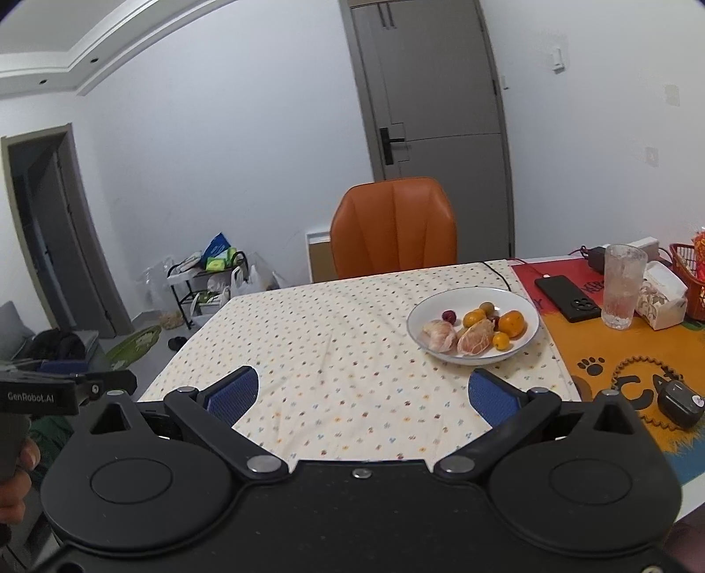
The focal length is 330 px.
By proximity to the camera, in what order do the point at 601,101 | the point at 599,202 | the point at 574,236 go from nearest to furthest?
the point at 601,101, the point at 599,202, the point at 574,236

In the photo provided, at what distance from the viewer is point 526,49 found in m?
1.115

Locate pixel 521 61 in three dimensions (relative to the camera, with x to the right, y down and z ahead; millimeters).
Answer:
(813, -1172, 1229)

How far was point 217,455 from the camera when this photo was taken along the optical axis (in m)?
0.058

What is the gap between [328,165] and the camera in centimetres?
201.9

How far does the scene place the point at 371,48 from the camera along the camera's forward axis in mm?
1639

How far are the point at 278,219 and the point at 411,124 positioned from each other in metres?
1.093

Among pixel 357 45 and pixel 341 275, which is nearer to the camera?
pixel 341 275

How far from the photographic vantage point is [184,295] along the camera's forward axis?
2.383m

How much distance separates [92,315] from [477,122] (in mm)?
3737

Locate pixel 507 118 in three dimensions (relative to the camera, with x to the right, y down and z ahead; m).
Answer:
(0.904, -1.066, 1.692)

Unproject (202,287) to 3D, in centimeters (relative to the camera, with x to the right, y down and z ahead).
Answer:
(-124.5, -2.9, 235.9)

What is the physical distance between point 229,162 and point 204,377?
1.959m

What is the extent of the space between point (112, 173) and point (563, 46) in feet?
10.543

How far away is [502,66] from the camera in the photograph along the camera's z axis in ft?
4.919

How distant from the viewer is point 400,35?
1583 millimetres

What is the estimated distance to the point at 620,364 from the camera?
35.6 centimetres

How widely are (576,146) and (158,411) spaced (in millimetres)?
1426

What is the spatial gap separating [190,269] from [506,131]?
237.8 centimetres

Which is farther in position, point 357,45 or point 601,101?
point 357,45

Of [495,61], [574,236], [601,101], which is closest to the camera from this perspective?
[601,101]

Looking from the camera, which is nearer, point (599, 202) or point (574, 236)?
point (599, 202)

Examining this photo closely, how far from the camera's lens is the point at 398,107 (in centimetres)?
180.3
